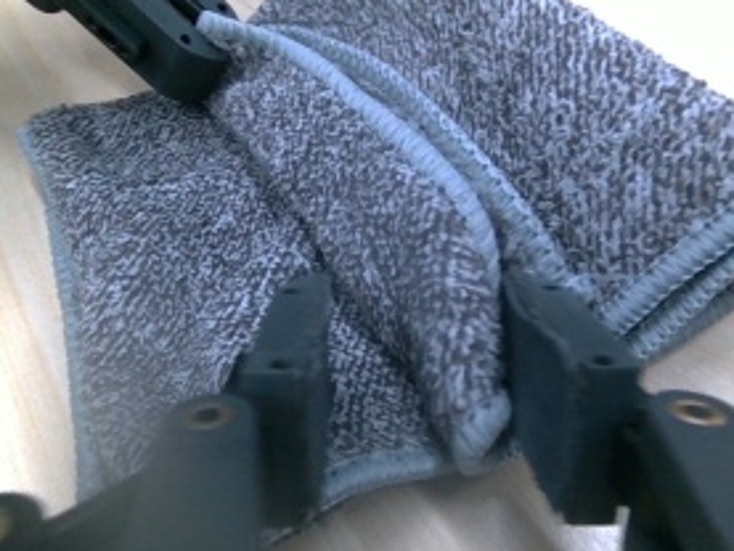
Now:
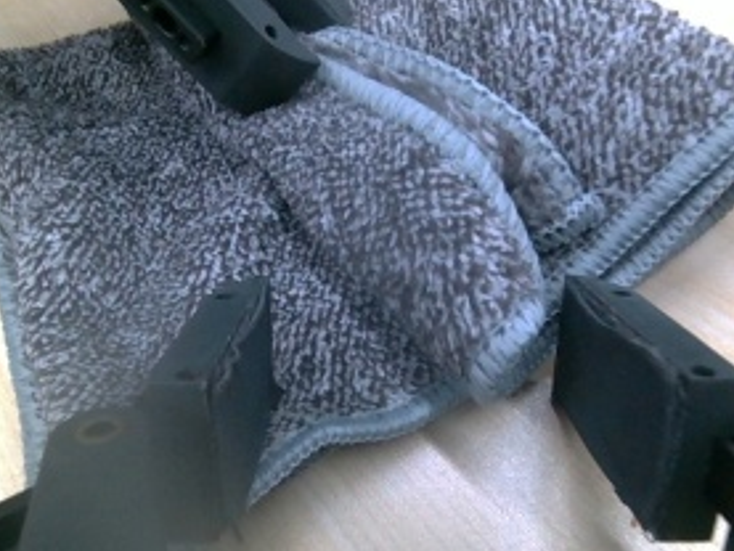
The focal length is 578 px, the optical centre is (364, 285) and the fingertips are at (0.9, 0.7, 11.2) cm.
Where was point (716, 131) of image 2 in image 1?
[724, 217]
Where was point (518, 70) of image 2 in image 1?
[536, 137]
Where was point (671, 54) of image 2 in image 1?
[687, 131]
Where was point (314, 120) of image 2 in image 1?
[350, 173]
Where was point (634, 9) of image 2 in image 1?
[657, 80]
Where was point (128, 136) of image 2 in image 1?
[186, 191]
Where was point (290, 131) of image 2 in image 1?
[330, 184]
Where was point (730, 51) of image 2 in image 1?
out of view
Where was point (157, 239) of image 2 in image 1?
[207, 289]
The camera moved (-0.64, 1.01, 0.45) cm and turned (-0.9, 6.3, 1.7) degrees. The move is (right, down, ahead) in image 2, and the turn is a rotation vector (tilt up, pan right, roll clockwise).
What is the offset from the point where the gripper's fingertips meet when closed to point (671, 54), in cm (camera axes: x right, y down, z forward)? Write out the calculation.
Match in image 1: (687, 131)
Lens distortion: small
Corrected for the turn = (687, 131) rotated by (0.9, -6.3, -1.7) degrees = (605, 121)
Disparity in y = 121 - 54 = 67 px
Pixels from centre = 121 - 285 = -164 px
Depth = (focal length · move down - pixels from centre · move ahead) / disparity = (578 · 1.01 - (-164) · 0.45) / 67 = (583.78 - (-73.8)) / 67 = 657.58 / 67 = 9.8 cm
Right of the camera = (x - centre x) · depth / focal length = (671 - 364) · 9.8 / 578 = 5.2 cm
Down from the camera = (y - centre y) · depth / focal length = (54 - 285) · 9.8 / 578 = -3.9 cm
From the fingertips = (right, down, depth) - fingertips = (5.2, -3.9, 9.8) - (0.9, 0.7, 11.2) = (4.3, -4.6, -1.4) cm
Between the fingers? no
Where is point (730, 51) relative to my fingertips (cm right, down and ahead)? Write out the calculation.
Match in image 1: out of view, so can't triangulate
Depth ≈ 8.8 cm
Right of the camera = (x - centre x) · depth / focal length = (730 - 364) · 8.8 / 578 = 5.6 cm
Down from the camera = (y - centre y) · depth / focal length = (51 - 285) · 8.8 / 578 = -3.6 cm
From the fingertips = (right, down, depth) - fingertips = (5.6, -3.6, 8.8) - (0.9, 0.7, 11.2) = (4.7, -4.3, -2.4) cm
Between the fingers? no
